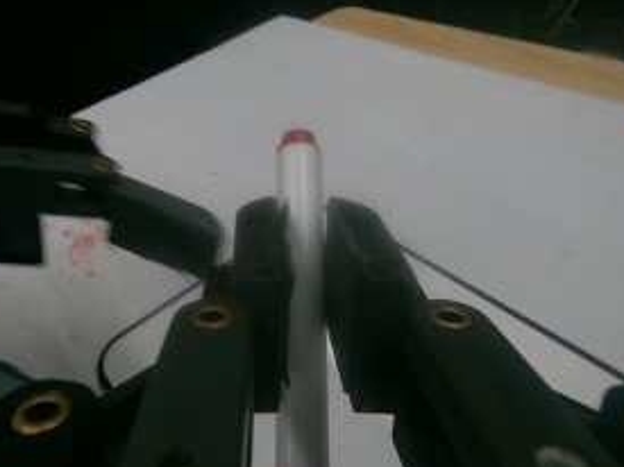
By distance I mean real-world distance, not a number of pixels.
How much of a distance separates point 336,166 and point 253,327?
0.267 metres

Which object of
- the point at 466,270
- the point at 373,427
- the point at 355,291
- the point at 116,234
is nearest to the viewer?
the point at 355,291

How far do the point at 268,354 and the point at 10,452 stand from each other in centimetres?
3.9

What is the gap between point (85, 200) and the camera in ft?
0.481

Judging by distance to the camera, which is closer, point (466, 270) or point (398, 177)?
point (466, 270)

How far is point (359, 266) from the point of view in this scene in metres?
0.080

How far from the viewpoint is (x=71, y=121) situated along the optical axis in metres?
0.160

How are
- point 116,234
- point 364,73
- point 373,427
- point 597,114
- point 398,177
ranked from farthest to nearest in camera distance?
point 364,73, point 597,114, point 398,177, point 373,427, point 116,234

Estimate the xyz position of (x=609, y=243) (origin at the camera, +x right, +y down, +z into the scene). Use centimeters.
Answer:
(14.7, 0.5, 26.0)

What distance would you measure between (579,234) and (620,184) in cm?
5.1

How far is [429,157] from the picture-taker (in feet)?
1.079

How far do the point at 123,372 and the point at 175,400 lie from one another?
19.1 cm

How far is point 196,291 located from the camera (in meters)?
0.260

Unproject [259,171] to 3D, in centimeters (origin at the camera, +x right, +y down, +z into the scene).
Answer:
(-3.7, -4.3, 33.8)

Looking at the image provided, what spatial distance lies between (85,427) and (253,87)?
41.1cm

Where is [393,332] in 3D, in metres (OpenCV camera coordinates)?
(0.012, 0.015, 0.079)

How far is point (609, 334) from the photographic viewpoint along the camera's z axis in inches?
8.76

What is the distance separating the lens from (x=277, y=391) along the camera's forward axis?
0.263 ft

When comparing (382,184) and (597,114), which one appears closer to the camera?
(382,184)

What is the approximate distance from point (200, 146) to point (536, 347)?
0.263 meters

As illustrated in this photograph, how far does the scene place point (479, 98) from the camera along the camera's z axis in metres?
0.377

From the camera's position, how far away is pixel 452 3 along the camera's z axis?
1.395m

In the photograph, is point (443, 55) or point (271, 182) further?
point (443, 55)
